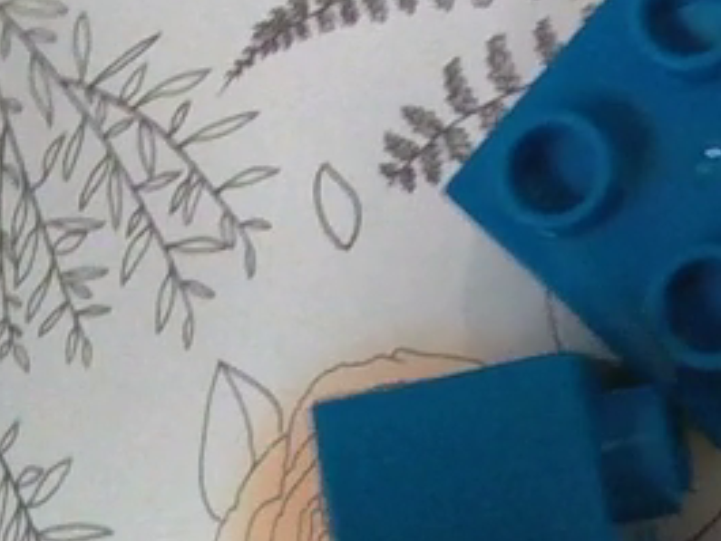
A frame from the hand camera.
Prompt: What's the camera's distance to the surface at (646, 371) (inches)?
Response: 3.2 in

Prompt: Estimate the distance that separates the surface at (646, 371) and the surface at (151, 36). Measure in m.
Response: 0.074 m

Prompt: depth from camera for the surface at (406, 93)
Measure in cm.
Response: 11.3 cm

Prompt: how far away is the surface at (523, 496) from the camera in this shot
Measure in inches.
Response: 2.8 in

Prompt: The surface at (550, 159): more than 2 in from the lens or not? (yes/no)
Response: yes

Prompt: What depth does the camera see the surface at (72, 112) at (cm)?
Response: 13.0 cm

